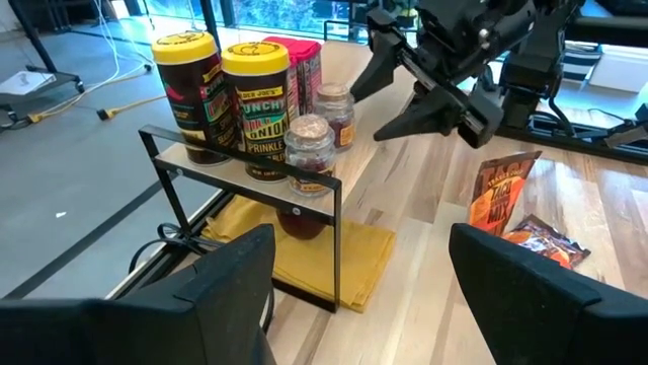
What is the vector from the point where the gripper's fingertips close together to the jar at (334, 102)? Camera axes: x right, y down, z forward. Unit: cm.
[-0.3, -9.6, 19.4]
